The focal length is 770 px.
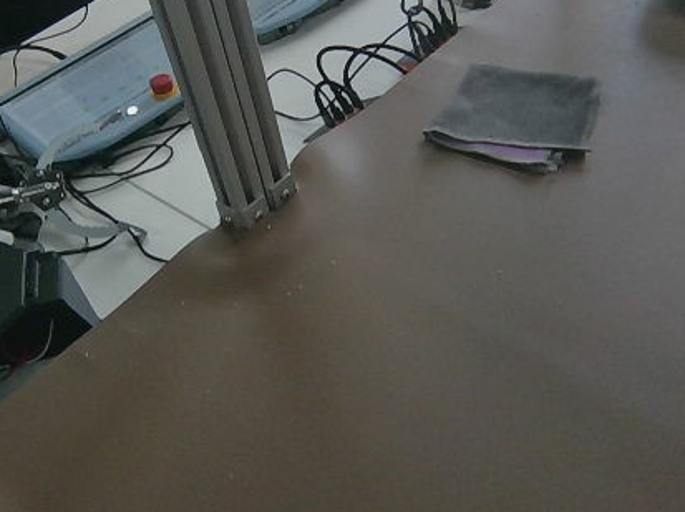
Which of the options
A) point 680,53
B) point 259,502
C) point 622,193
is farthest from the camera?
point 680,53

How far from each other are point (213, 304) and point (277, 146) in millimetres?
140

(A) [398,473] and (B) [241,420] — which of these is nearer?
(A) [398,473]

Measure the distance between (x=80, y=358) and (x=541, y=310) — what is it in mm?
358

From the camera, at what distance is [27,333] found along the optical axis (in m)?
0.63

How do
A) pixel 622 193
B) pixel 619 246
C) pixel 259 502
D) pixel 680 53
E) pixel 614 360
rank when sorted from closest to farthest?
pixel 259 502 < pixel 614 360 < pixel 619 246 < pixel 622 193 < pixel 680 53

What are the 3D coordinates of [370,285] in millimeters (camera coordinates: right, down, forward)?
(22, 24, 621)

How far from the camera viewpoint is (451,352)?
56.2cm

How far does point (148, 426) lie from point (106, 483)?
0.05m

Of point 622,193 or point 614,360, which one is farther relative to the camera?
point 622,193

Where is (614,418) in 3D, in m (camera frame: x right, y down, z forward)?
(0.170, 0.102, 0.506)

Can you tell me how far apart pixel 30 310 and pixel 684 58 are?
66.0cm

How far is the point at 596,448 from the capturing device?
492 millimetres

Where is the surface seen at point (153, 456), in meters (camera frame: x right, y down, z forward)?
(-0.131, 0.139, 0.533)

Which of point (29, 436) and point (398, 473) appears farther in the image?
point (29, 436)

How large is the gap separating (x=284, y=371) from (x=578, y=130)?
358mm

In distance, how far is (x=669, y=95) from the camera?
745mm

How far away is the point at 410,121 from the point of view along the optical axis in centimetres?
77.6

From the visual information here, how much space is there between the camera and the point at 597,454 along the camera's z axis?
19.27 inches

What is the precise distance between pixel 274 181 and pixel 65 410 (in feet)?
0.82

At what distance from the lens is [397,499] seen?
0.48 metres

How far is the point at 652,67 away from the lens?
0.78 meters

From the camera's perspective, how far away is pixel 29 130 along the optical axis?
0.93 metres
